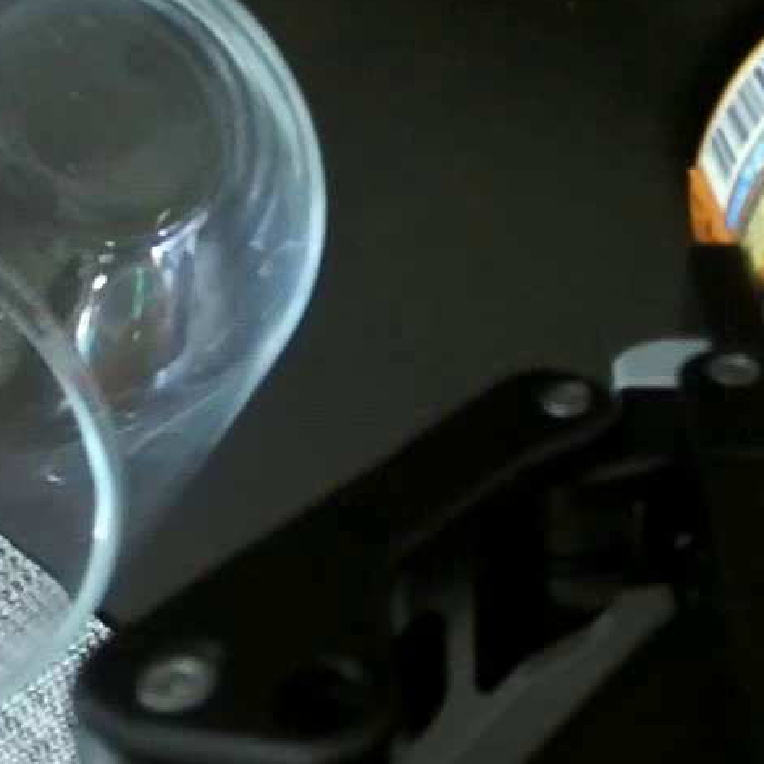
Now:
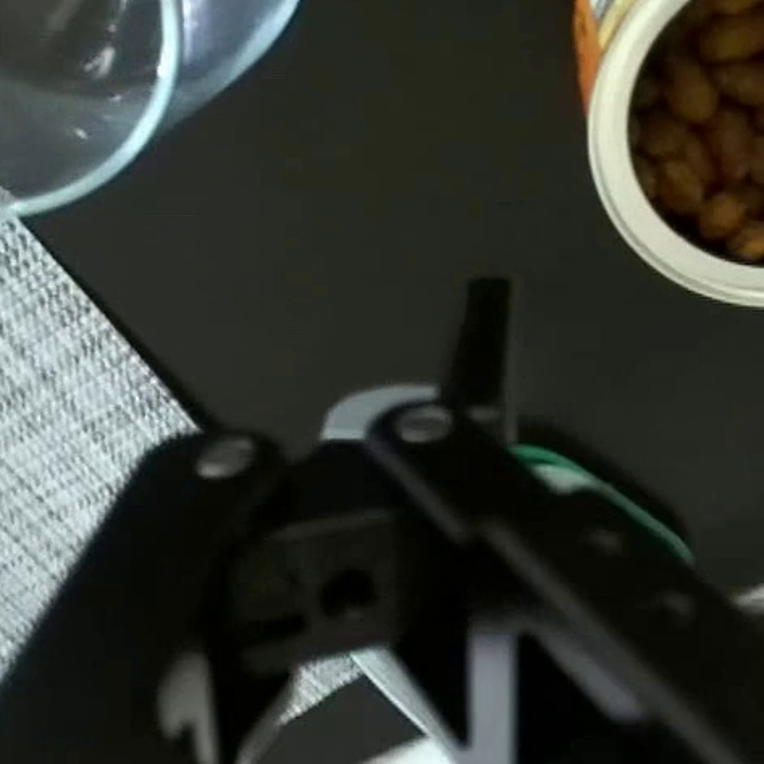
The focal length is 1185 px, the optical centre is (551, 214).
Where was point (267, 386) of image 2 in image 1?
hidden
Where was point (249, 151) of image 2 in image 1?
[279, 439]
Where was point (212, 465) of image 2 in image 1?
on the gripper
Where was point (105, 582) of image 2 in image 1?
on the gripper
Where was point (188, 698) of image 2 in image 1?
on the gripper
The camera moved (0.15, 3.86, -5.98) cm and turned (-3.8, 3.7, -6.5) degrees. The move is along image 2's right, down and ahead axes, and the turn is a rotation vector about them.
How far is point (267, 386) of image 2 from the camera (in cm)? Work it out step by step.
Match in image 1: hidden, so can't triangulate
Estimated depth ≈ 33.4 cm
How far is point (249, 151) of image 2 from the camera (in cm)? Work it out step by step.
Match in image 1: (279, 439)
Lens distortion: small
Without the rotation = (279, 439) rotated by (3.8, -3.7, 6.5) degrees = (181, 325)
Shift in y = 325 - 151 = 174 px
Pixels from centre = 325 - 214 = 111 px
Depth = (focal length * move down - pixels from centre * move ahead) / shift = (1185 * 3.86 - 111 * (-5.98)) / 174 = (4574.1 - (-663.78)) / 174 = 5237.88 / 174 = 30.1 cm
